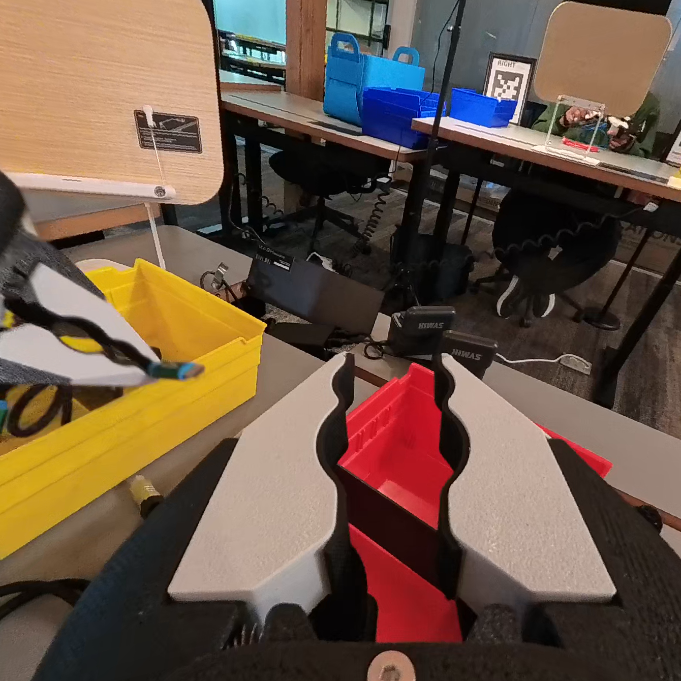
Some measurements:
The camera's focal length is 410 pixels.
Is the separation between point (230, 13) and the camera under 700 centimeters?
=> yes
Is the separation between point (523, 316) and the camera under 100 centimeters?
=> no
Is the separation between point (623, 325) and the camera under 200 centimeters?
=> no
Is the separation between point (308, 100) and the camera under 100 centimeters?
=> no
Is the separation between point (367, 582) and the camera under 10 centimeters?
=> no
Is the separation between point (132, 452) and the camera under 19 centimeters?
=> no
